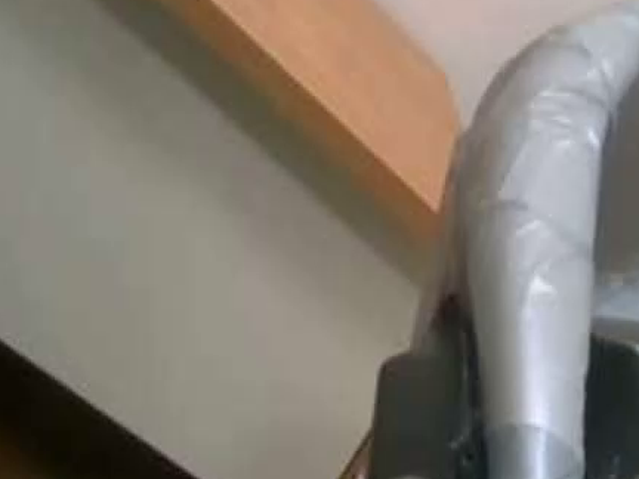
Is the spot at (576, 206) more distant from the camera than 26 centimeters? -> no
Depth to the spot at (548, 218), please. -> 12.3 centimeters
what is distance of the spot at (626, 138) to the camera -> 15.8 centimeters
What depth does the camera see the spot at (602, 117) at? -> 14.0 centimeters
